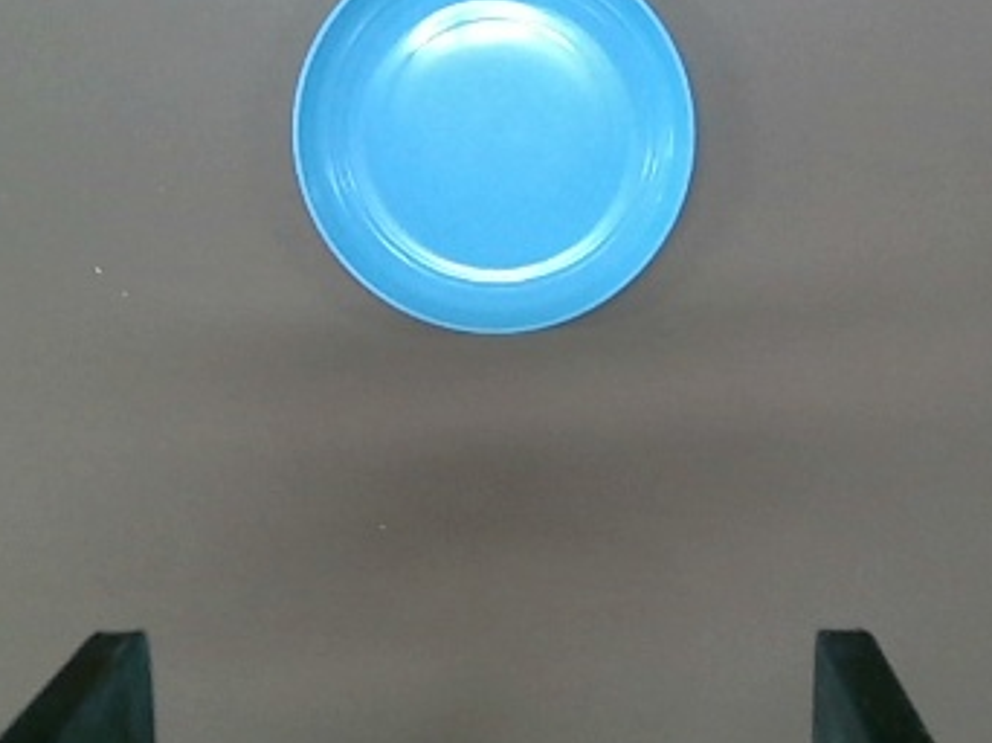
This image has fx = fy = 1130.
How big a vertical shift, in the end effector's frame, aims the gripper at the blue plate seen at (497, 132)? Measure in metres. up 0.076
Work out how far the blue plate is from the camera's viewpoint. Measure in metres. 0.571
